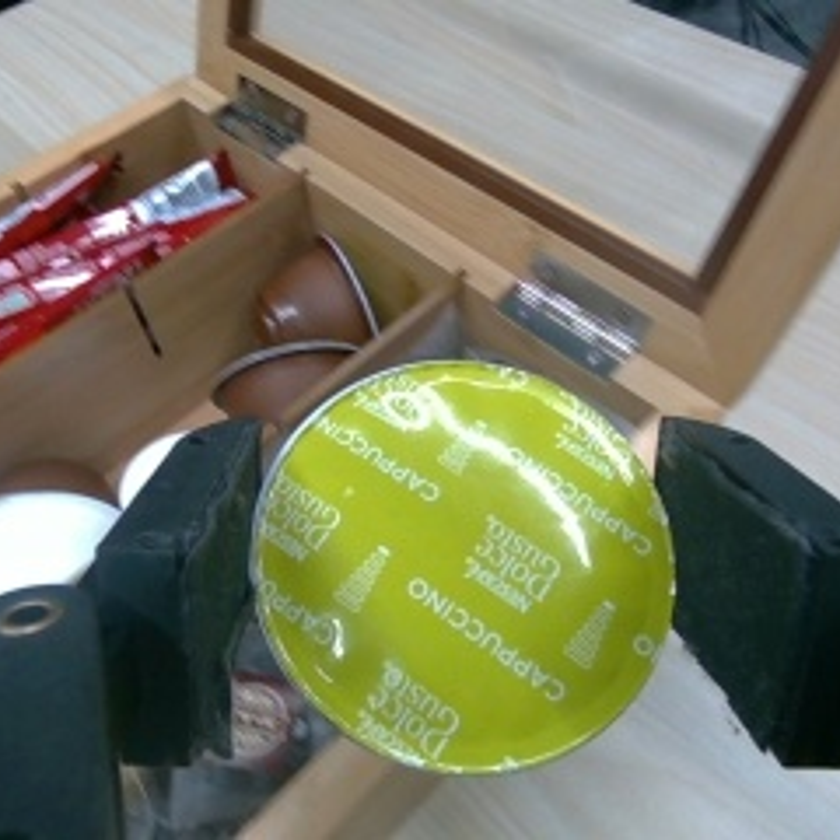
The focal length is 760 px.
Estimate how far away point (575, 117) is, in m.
0.378
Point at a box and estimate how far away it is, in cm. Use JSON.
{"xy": [512, 278], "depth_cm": 21.6}
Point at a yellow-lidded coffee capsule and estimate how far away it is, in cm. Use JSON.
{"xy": [467, 565], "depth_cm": 8.5}
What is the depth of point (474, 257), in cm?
22.1
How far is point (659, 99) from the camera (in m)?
0.383
